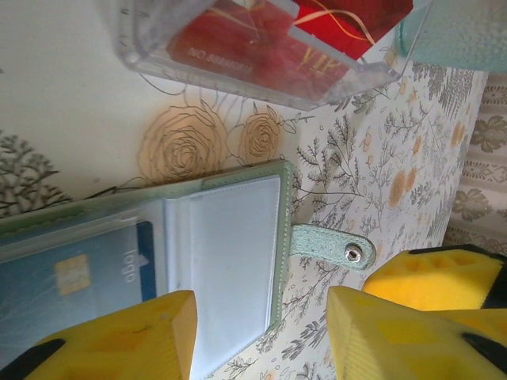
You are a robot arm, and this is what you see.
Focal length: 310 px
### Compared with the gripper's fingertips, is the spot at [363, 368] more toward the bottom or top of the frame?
Bottom

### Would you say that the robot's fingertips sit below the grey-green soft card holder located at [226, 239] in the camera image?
Yes

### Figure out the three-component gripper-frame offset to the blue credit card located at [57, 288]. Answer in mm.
Left by 58 mm, then up by 9 mm, then back by 3 mm

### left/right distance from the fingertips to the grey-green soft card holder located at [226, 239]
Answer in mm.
Left by 15 mm

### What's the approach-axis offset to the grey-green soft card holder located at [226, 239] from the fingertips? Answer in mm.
43 mm

